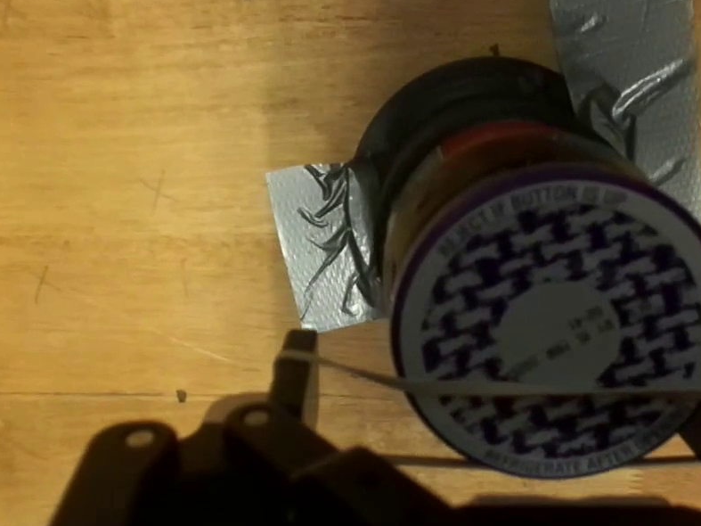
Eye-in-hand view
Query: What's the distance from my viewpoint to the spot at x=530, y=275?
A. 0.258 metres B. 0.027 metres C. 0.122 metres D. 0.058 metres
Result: C
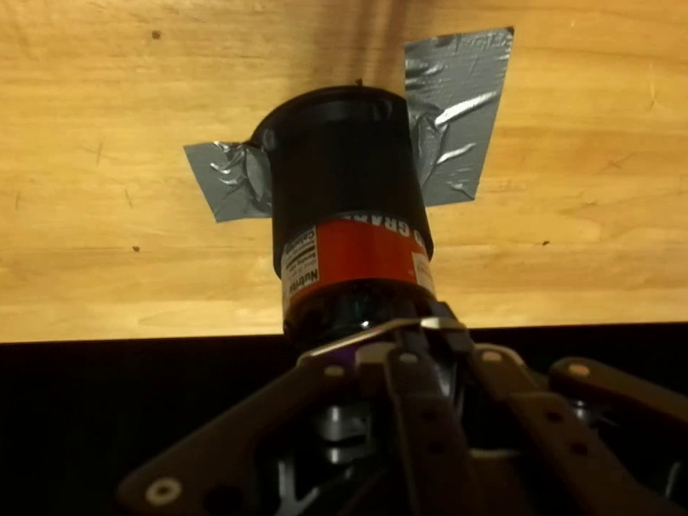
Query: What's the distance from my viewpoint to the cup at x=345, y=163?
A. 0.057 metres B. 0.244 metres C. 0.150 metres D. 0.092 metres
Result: B
